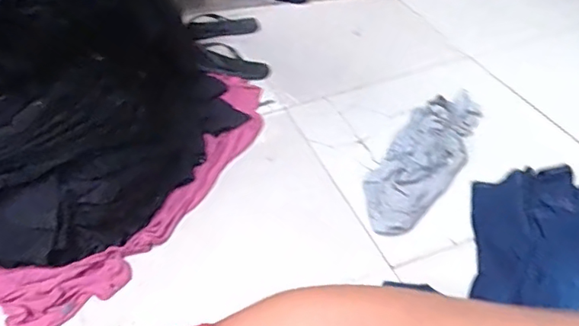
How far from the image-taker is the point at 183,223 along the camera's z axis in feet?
4.160

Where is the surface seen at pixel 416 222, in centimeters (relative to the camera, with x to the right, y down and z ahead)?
(28.7, 13.4, 125.6)

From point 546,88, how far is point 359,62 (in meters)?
0.572

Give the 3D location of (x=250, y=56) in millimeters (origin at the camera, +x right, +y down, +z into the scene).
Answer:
(-131, -354, 1840)

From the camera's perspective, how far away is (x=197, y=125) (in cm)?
149.0

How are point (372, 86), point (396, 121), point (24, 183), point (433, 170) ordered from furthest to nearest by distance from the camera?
point (372, 86)
point (396, 121)
point (433, 170)
point (24, 183)

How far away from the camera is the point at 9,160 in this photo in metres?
1.062

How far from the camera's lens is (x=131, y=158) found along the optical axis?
1.179 metres

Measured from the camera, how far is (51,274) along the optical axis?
1139 millimetres

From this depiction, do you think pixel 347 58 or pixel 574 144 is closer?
pixel 574 144

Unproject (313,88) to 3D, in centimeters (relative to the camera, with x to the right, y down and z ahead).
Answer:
(7.5, -23.2, 173.1)

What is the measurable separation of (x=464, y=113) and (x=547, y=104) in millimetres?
271

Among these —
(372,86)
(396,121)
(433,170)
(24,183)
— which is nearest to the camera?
(24,183)

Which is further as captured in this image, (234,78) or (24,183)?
(234,78)

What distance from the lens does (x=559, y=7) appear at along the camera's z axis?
6.505 feet

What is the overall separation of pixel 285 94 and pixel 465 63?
1.901 ft

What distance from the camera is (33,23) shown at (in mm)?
969

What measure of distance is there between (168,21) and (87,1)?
2.410 ft

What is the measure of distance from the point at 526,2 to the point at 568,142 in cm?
79.9

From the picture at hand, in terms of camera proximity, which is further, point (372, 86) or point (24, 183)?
point (372, 86)

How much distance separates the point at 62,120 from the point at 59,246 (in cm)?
26.2

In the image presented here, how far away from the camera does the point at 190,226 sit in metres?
1.258

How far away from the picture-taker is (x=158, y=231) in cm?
123.9
